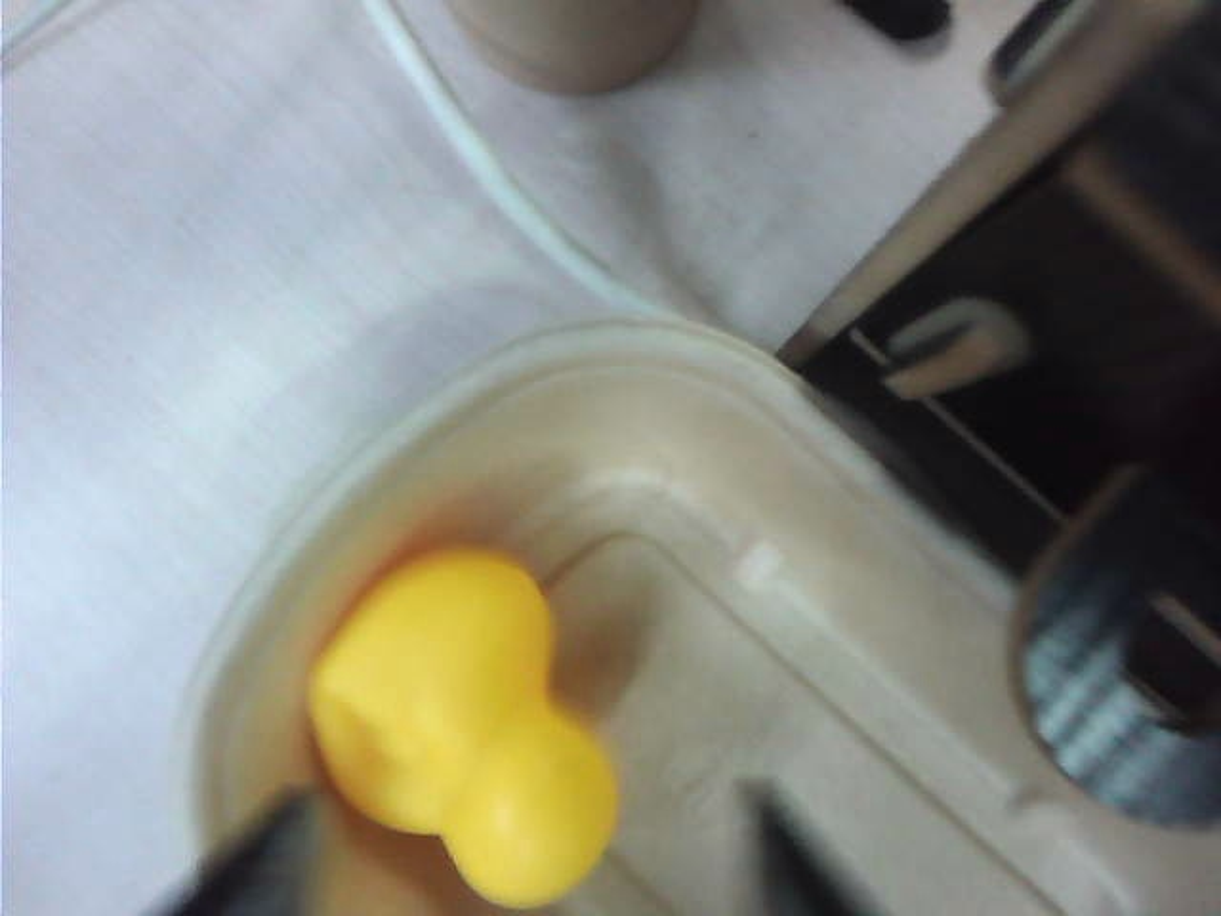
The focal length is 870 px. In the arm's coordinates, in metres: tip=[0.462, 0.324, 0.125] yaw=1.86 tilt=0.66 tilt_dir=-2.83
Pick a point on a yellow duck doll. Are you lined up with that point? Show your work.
Yellow duck doll: pixel (460, 716)
Spot straight below the gripper: (571, 725)
Gap right in the picture ~ -0.017 m
Gap up in the picture ~ 0.001 m
Picture right, in the arm's axes = (cos(yaw), sin(yaw)) = (cos(1.86), sin(1.86)) = (-0.285, 0.958)
Picture up, in the arm's axes = (-sin(yaw), cos(yaw)) = (-0.958, -0.285)
Move = gap right * picture right + gap up * picture up = -0.017 * (-0.285, 0.958) + 0.001 * (-0.958, -0.285) = (0.004, -0.017) m
New position = tip + move = (0.462, 0.324) + (0.004, -0.017) = (0.466, 0.307) m
Distance to move = sqrt(0.004**2 + (-0.017)**2) = 0.017 m
Lined up (within 0.02 m)? 0.017 < 0.02, so yes
